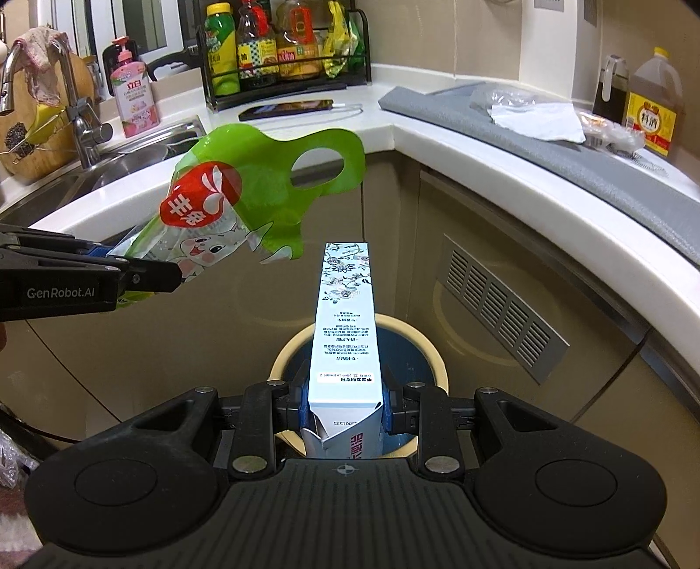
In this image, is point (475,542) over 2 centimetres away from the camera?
yes
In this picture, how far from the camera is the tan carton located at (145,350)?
not in the image
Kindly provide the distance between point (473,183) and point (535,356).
21.5 centimetres
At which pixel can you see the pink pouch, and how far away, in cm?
not visible
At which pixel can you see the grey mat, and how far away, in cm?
(547,149), 28.9 centimetres
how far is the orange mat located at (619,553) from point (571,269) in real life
not in frame
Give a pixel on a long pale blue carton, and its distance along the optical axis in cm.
(346,315), 14.4 centimetres
